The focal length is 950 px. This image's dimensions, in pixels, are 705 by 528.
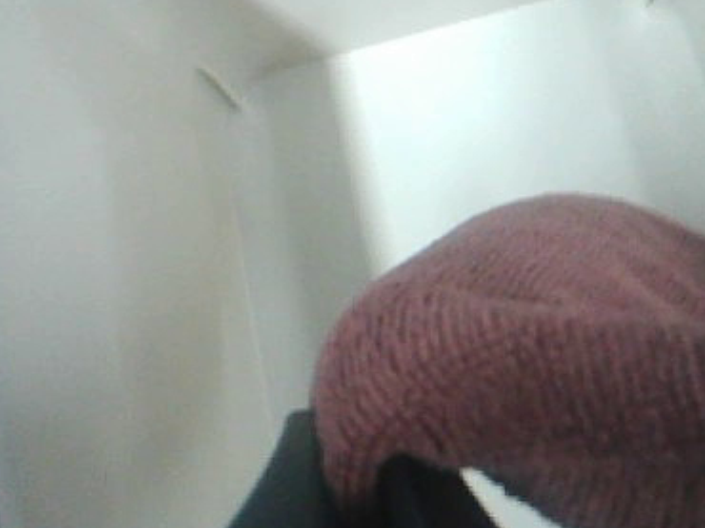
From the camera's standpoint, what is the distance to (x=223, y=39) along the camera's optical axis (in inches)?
16.22

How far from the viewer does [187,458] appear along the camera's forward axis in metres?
0.328

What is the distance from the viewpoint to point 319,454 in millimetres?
103

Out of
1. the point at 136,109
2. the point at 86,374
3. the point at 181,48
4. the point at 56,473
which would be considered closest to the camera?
the point at 56,473

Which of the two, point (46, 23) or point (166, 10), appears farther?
point (166, 10)

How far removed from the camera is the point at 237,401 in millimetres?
395

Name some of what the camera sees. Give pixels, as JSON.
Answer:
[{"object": "rust-brown folded towel", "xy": [639, 363]}]

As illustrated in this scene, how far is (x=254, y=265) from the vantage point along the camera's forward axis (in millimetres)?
425

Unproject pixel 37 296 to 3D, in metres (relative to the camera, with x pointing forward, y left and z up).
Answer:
(0.251, 0.083, -0.008)

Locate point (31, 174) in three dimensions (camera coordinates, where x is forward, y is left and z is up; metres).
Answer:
(0.264, 0.089, 0.025)

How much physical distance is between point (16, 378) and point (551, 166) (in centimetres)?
25.3

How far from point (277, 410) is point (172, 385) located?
9.0 cm

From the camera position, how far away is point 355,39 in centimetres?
43.0

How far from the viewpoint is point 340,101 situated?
43.3cm

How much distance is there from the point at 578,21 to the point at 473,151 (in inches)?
2.94

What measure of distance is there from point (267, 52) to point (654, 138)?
17.4 cm

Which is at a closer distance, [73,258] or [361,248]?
[73,258]

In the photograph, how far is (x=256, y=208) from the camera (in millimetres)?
430
